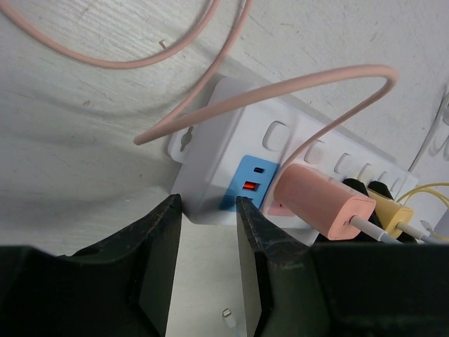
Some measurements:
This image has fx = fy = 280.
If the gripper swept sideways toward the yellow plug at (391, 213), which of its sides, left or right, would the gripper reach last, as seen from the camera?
right

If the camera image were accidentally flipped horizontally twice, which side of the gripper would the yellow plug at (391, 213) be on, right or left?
right

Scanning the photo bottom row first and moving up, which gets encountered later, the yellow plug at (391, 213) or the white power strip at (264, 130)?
the white power strip

